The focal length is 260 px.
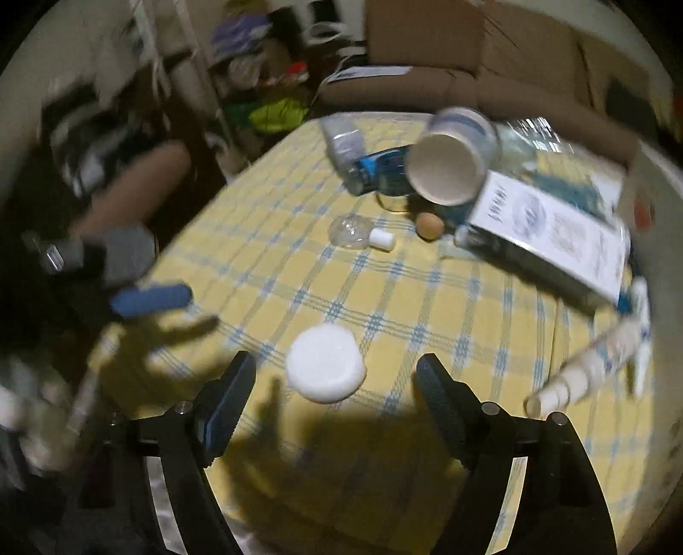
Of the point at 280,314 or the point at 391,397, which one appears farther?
the point at 280,314

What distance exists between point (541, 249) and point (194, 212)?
854 millimetres

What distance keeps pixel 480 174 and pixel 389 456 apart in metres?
0.179

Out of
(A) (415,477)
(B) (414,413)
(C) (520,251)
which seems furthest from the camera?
(C) (520,251)

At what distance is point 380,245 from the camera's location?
197 mm

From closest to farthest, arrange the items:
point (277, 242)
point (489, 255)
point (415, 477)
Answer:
1. point (415, 477)
2. point (489, 255)
3. point (277, 242)

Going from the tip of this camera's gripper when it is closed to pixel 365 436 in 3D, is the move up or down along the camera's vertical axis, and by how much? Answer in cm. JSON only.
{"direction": "down", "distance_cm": 4.4}

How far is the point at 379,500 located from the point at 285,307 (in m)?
0.138

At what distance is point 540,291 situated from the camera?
0.149m

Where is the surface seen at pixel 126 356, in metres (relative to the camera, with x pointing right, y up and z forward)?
(-0.192, -0.067, 0.178)

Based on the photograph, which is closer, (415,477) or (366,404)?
(415,477)

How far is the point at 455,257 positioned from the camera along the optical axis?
18.1 cm

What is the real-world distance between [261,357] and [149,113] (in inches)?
35.70

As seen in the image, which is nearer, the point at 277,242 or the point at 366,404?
the point at 366,404

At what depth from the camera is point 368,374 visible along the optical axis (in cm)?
14.3

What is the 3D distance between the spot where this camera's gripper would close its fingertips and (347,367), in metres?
0.009

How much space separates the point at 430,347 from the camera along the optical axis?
145 mm

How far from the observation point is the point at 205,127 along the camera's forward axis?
1.012 metres

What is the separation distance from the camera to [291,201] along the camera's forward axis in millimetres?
266

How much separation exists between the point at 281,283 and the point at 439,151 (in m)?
0.149

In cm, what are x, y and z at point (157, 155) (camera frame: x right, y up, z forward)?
(-53.0, 38.1, 58.0)

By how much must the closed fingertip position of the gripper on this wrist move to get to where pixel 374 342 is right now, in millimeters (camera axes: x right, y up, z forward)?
(22, 1, 25)

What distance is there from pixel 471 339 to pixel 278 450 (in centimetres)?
12.9

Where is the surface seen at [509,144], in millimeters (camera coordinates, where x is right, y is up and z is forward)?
(190, 152, 211)

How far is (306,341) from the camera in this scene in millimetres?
146

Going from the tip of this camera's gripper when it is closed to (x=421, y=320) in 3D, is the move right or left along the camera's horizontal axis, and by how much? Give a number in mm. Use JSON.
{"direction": "right", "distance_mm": 52}

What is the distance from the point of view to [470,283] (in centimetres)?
16.6
